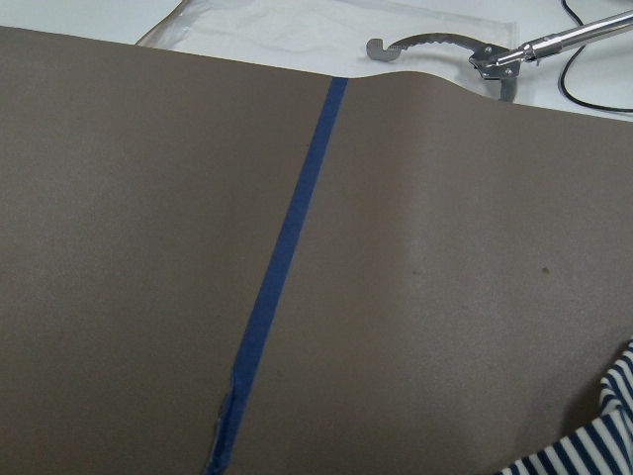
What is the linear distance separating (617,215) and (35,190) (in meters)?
0.302

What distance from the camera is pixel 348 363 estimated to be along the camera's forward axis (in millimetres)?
191

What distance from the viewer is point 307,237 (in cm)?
22.5

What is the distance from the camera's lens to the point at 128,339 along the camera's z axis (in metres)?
0.197

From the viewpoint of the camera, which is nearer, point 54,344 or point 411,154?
point 54,344

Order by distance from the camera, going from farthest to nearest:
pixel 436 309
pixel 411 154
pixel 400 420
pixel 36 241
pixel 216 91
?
pixel 216 91, pixel 411 154, pixel 36 241, pixel 436 309, pixel 400 420

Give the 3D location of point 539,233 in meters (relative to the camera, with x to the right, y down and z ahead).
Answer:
(0.110, -0.003, 0.227)

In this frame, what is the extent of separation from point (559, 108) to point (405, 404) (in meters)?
0.374

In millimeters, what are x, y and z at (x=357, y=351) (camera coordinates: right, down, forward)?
(17, 47, 193)

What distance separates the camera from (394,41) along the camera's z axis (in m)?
0.488

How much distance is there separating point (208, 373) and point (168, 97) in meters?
0.177

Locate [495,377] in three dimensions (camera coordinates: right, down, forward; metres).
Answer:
(0.072, 0.056, 0.187)

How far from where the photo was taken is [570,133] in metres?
0.266

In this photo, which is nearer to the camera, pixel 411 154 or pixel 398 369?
pixel 398 369

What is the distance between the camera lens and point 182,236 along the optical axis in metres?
0.226

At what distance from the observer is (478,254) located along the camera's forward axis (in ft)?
0.722

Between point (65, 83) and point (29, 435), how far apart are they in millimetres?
215

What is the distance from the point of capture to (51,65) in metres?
0.302

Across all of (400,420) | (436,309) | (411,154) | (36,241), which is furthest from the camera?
(411,154)

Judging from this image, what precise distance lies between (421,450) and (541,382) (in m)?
0.058

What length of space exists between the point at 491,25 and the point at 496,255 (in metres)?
0.396

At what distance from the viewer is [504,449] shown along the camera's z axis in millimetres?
172

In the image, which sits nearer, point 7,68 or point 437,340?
point 437,340
